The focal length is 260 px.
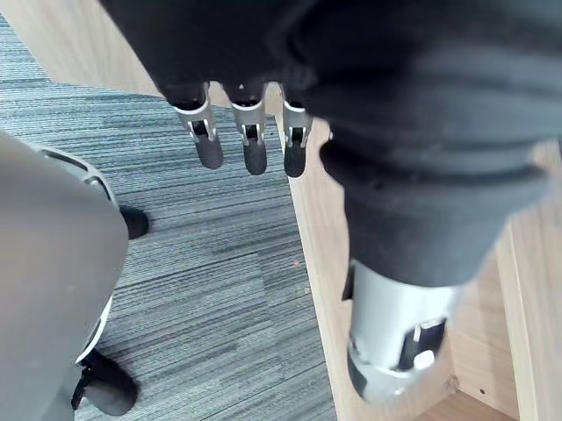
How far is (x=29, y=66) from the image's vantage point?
0.47 meters

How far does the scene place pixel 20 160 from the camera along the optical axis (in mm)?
116

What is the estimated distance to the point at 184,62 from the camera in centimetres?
7.1

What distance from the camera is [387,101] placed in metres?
0.05

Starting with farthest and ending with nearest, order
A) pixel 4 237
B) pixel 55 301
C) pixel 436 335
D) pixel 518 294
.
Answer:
1. pixel 518 294
2. pixel 55 301
3. pixel 4 237
4. pixel 436 335

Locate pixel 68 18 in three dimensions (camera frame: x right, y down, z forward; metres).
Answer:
(-0.258, -0.232, 0.307)

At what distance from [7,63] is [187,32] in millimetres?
666

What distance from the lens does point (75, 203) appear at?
0.14 m

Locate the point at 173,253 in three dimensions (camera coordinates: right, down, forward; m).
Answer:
(-0.239, 0.074, 0.551)

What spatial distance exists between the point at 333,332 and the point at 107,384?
45.7 centimetres

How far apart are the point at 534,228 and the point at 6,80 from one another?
0.80 meters

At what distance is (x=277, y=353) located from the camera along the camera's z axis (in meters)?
0.63

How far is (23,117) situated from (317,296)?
0.68 meters

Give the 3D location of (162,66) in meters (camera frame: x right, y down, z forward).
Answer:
(-0.035, -0.042, 0.074)

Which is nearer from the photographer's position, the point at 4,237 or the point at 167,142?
the point at 4,237

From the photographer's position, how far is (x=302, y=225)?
642mm

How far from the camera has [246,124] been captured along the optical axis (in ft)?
0.54

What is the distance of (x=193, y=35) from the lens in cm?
6.1

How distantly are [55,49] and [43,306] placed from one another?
16.37 inches

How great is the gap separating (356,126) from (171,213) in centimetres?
56.3

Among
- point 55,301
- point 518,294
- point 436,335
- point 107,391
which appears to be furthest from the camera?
point 107,391

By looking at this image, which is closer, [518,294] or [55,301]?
[55,301]
